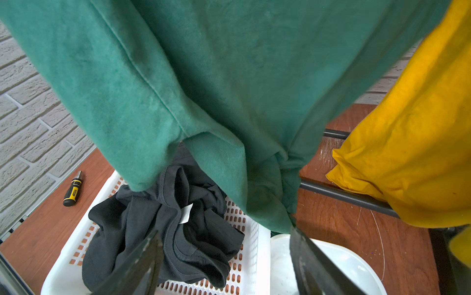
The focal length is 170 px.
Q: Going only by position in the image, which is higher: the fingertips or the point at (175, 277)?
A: The fingertips.
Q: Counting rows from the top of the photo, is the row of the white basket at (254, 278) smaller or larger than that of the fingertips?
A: Larger.
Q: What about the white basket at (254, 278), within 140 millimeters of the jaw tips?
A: No.
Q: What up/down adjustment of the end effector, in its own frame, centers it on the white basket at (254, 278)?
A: Down 170 millimeters.
